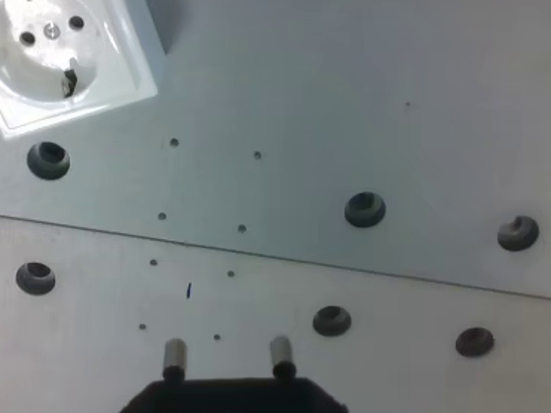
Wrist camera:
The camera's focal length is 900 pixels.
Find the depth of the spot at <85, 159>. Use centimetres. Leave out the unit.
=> 38.1
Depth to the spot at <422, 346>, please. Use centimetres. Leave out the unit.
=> 43.8
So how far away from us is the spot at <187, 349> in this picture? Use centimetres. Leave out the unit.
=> 42.9
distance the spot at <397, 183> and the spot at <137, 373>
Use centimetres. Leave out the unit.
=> 15.5
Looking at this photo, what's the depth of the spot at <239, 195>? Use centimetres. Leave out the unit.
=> 39.3
